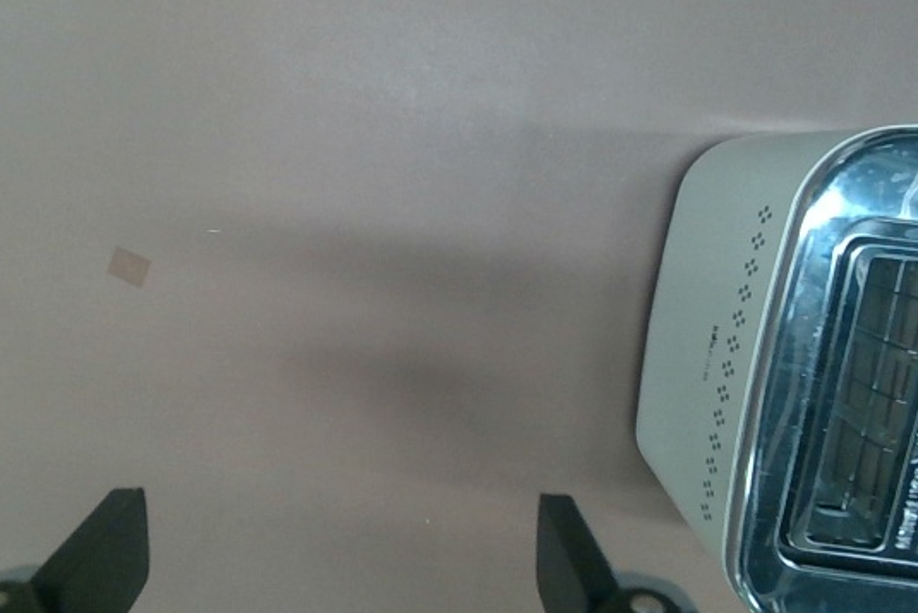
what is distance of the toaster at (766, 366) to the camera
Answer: about 30.6 cm
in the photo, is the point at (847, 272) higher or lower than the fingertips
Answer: higher
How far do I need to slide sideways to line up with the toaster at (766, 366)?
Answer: 18.6 cm right
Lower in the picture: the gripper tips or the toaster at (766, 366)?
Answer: the gripper tips
